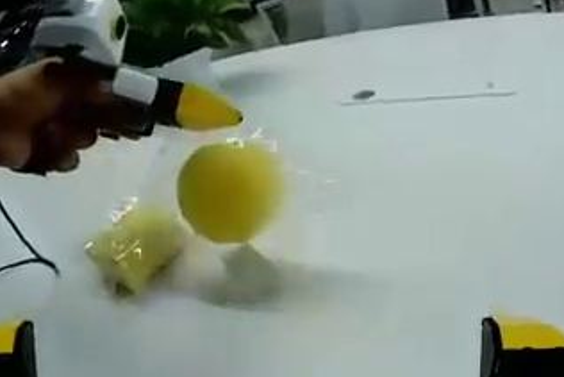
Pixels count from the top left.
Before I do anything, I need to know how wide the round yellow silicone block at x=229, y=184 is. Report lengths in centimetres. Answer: Close to 8.1 cm.
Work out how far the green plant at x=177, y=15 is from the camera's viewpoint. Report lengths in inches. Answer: Looks like 30.6 in.
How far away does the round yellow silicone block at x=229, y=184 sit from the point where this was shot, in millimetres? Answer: Maybe 271 mm.
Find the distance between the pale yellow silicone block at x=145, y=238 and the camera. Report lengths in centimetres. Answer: That's 34.9 cm.
